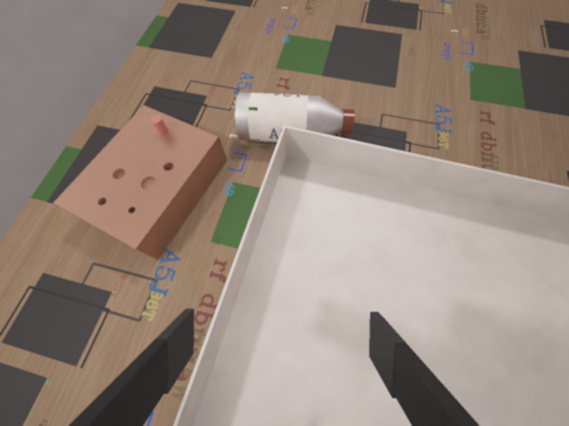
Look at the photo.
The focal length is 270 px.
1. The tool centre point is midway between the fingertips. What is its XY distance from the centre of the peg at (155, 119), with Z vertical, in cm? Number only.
25.0
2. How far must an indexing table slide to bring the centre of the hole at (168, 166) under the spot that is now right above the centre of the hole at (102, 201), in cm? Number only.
7.3
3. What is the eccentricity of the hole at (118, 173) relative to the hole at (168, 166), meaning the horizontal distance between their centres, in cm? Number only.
5.2
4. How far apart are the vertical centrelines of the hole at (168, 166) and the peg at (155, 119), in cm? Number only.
5.0
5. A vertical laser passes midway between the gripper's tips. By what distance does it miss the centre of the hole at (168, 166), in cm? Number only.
20.3
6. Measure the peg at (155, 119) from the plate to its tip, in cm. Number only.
1.9
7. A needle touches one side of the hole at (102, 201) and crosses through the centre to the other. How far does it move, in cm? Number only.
0.9
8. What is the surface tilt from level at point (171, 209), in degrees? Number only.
89
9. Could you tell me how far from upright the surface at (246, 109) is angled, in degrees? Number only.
65
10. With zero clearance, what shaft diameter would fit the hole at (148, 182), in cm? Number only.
1.6
